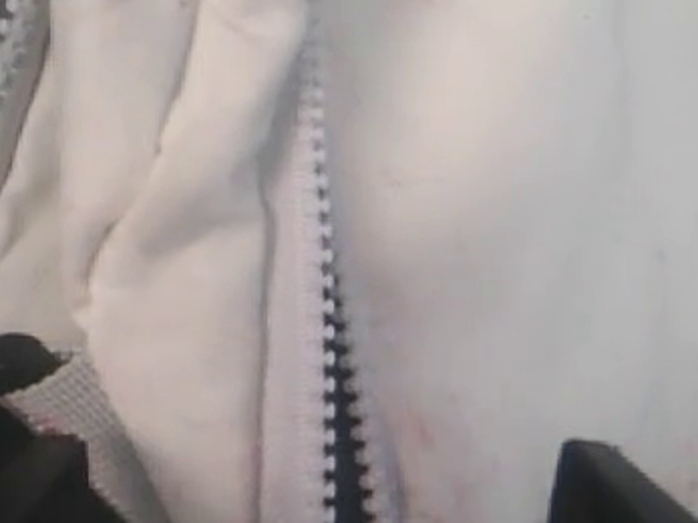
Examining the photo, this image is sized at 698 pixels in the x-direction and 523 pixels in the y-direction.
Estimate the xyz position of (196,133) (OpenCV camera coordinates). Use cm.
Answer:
(-1.9, -1.6, 12.3)

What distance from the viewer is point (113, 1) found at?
12.3cm

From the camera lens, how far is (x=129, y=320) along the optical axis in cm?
12.6

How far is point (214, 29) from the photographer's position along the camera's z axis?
125mm

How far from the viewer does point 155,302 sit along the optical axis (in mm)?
126

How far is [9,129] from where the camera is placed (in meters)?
0.140

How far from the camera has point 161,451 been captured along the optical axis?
0.128 metres

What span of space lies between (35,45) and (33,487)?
2.72 inches

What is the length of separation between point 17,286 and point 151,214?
0.102ft

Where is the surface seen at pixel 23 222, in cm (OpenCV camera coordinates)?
(-4.7, -0.6, 14.2)

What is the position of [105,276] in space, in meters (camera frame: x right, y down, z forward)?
(-0.031, 0.002, 0.125)

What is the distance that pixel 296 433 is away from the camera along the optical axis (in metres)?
0.130

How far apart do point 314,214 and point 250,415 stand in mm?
28

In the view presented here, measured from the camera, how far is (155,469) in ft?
0.423

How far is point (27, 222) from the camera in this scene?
142mm

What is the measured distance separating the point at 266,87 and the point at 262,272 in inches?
0.94
